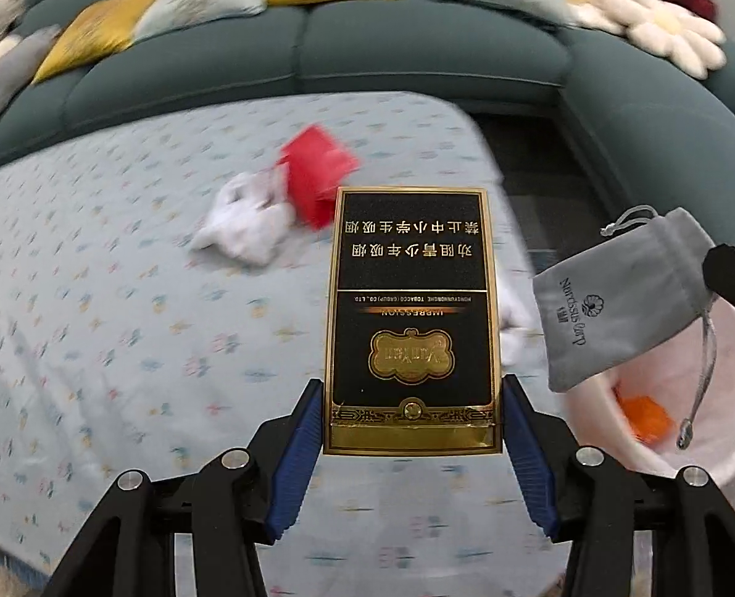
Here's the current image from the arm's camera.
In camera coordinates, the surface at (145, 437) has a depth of 240 mm.
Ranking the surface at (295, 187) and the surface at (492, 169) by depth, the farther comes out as the surface at (492, 169).
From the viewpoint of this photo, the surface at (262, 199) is 338 mm away.
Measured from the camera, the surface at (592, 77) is 692 mm away.
